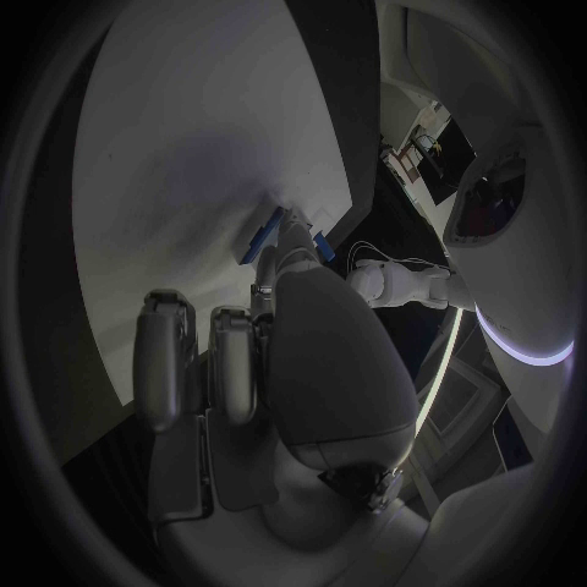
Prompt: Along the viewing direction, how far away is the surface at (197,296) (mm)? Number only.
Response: 148

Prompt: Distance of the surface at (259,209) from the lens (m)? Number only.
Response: 0.128

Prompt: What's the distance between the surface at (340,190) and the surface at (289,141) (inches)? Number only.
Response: 6.3

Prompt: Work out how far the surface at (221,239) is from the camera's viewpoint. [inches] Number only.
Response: 4.7

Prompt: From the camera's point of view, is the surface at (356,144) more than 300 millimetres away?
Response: No

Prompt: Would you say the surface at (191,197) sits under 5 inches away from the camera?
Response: Yes

